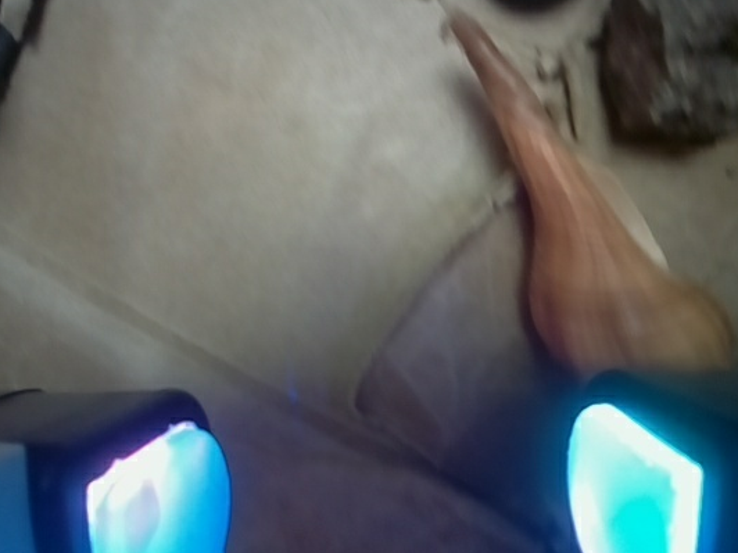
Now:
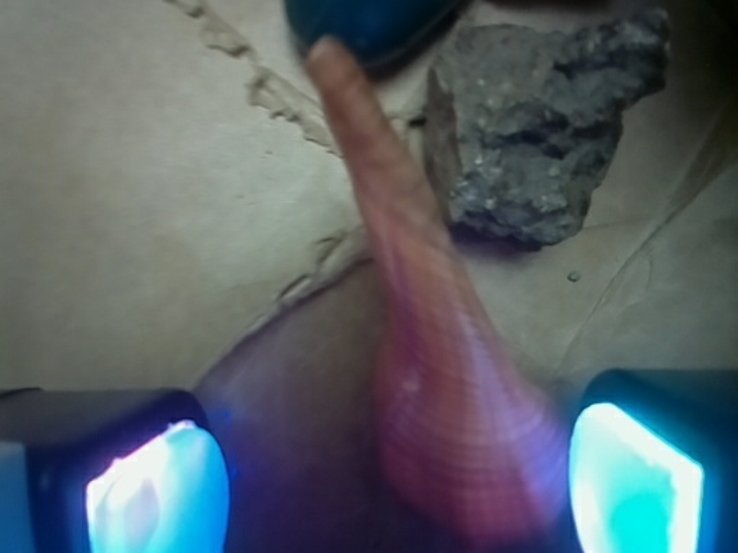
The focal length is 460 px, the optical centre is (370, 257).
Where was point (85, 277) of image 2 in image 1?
[312, 207]
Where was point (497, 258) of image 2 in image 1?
[668, 159]
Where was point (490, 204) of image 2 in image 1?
[687, 106]
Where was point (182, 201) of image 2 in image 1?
[391, 133]
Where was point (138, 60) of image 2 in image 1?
[338, 9]
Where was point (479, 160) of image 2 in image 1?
[682, 67]
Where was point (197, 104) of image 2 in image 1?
[396, 44]
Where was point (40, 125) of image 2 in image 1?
[257, 77]
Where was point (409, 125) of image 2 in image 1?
[589, 47]
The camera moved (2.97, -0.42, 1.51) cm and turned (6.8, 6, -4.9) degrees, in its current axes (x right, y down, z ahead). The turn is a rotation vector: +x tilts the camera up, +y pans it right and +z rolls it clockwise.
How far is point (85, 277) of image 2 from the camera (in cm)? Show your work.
In image 1: (312, 207)
Lens distortion: too large to triangulate
Depth by eye ≈ 8.0 cm
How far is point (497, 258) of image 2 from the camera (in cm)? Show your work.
In image 1: (668, 159)
Lens distortion: too large to triangulate
Depth by eye ≈ 8.4 cm
